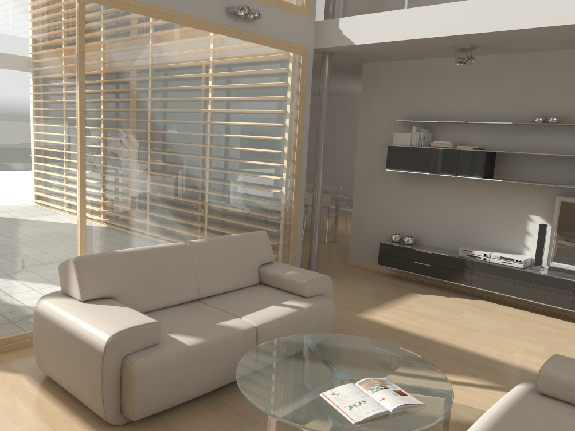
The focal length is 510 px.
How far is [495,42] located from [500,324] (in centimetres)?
274

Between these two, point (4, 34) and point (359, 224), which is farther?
point (359, 224)

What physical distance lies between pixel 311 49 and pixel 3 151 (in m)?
3.49

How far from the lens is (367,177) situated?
6.76 metres

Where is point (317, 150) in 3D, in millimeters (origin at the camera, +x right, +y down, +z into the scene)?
(366, -788, 6130)

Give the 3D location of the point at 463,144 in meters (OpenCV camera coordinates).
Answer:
(2.03, -0.82, 5.87)

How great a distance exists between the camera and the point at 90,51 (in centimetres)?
390

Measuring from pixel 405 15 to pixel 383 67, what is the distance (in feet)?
4.72

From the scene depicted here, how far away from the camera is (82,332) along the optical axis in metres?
2.89

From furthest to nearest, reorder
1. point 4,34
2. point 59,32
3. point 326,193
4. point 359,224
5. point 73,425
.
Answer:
point 326,193 → point 359,224 → point 59,32 → point 4,34 → point 73,425

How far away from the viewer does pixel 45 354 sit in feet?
10.5

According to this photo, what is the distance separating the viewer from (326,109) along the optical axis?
6.06 metres

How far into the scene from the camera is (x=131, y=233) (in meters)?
4.38

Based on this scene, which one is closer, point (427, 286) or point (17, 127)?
point (17, 127)

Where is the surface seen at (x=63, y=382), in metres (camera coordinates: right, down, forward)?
(-1.37, 1.02, 3.10)

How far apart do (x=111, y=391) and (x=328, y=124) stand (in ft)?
31.9

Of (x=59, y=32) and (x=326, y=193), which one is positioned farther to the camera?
(x=326, y=193)

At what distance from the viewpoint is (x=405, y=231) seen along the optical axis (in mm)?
6446

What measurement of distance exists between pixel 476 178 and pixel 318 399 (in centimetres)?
373

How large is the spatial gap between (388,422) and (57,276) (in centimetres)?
281

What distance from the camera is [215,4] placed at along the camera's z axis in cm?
470

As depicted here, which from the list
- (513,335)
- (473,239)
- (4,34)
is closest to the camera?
(4,34)

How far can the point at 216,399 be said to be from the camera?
3225mm
